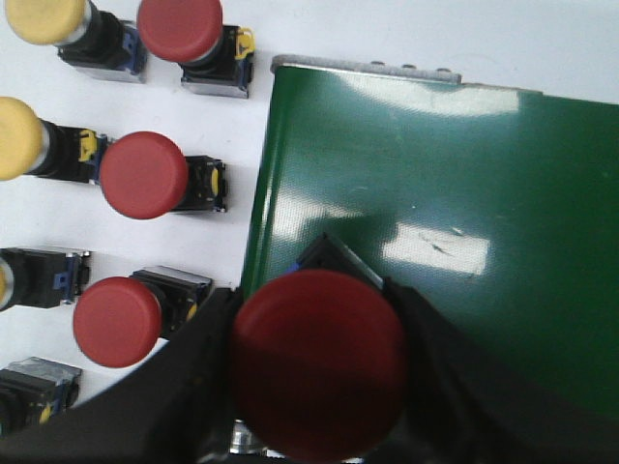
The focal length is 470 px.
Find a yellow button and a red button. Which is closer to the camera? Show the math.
Yellow button: pixel (42, 21), depth ≈ 21.1 cm
Red button: pixel (319, 343), depth ≈ 9.4 cm
Comparison: 9.4 < 21.1
Closer to the camera: red button
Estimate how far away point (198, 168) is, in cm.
23.3
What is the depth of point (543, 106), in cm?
19.2
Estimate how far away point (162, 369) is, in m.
0.080
